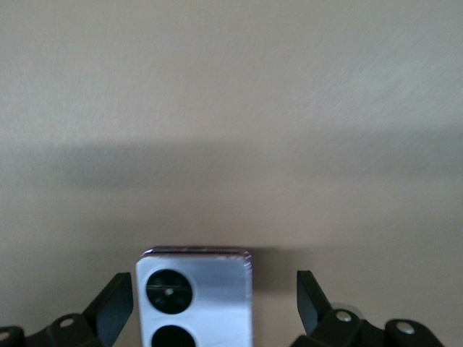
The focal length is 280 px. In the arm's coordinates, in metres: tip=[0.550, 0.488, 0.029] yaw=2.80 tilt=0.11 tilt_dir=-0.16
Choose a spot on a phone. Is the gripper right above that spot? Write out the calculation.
Phone: at (195, 289)
Spot straight below the gripper: (215, 274)
Offset right in the image ≈ -0.013 m
Offset up in the image ≈ -0.011 m
Image right, in the arm's axes = (cos(yaw), sin(yaw)) = (cos(2.80), sin(2.80)) = (-0.942, 0.335)
Image up, in the arm's axes = (-sin(yaw), cos(yaw)) = (-0.335, -0.942)
Move = offset right × image right + offset up × image up = -0.013 × (-0.942, 0.335) + (-0.011) × (-0.335, -0.942) = (0.016, 0.006) m
Target = tip + move = (0.550, 0.488) + (0.016, 0.006) = (0.566, 0.494) m
Length of the move = √(0.016² + 0.006²) = 0.017 m
Lined up (within 0.02 m)? 0.017 < 0.02, so yes
